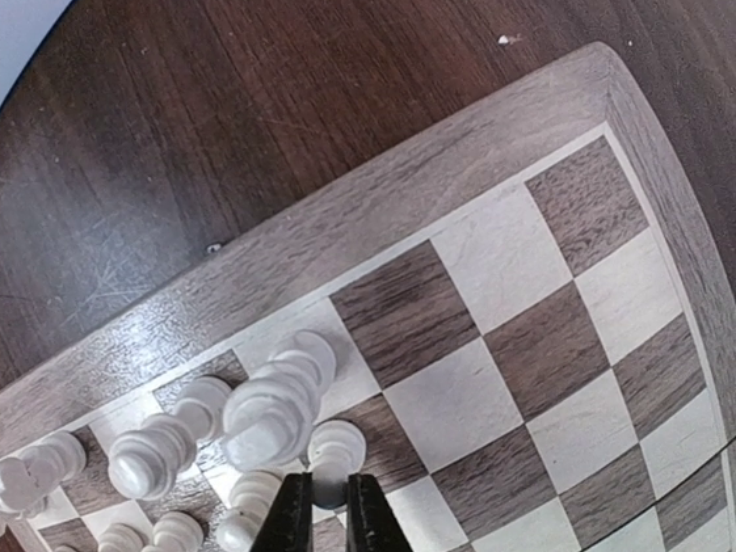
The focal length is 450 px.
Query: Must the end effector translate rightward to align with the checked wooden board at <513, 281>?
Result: Yes.
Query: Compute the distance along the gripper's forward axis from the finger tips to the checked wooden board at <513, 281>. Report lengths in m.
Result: 0.037m.
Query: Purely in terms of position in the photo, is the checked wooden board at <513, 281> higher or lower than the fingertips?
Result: Higher.
